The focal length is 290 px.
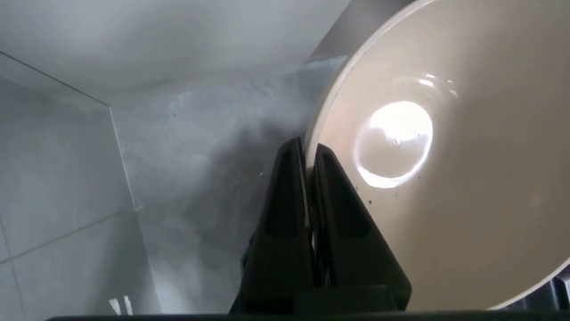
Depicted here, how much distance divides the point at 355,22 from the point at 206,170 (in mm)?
484

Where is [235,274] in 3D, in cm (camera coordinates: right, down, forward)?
(-12.3, 27.4, 72.8)

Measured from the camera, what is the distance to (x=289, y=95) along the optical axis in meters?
0.752

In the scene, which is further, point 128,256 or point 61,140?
point 128,256

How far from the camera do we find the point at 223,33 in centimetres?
33.7

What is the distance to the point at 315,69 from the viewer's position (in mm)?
769

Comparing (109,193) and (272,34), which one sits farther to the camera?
(109,193)

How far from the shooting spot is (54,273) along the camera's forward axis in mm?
386

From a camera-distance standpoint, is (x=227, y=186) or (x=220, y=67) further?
(x=227, y=186)

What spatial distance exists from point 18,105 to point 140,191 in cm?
33.9

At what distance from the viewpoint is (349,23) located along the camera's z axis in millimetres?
642

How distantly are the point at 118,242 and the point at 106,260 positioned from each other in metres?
0.060

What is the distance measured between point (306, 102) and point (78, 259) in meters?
0.581

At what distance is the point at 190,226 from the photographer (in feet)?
2.304

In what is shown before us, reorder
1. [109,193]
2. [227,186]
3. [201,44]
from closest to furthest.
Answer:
[201,44]
[109,193]
[227,186]

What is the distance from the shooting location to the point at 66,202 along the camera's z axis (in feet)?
1.438

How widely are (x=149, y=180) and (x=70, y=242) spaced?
0.849 feet

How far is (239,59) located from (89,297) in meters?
0.436

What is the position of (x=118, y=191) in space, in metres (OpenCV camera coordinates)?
(-0.354, 0.056, 0.615)

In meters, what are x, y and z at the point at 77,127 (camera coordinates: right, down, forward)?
(-0.364, -0.065, 0.506)

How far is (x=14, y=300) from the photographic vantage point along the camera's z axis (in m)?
0.320

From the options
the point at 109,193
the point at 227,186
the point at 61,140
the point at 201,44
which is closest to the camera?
the point at 201,44

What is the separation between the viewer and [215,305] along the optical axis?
2.352ft
